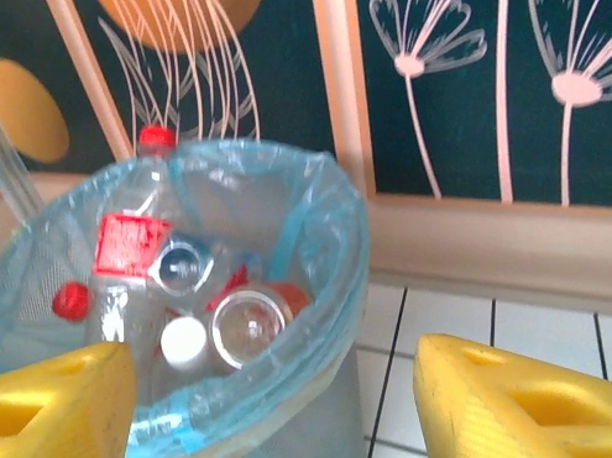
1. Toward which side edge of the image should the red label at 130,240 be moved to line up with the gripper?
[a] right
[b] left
a
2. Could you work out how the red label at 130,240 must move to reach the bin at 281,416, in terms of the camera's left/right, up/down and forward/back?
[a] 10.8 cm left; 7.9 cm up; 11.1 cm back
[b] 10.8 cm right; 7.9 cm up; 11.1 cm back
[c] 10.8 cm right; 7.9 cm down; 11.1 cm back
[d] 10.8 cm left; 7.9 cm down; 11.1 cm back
c
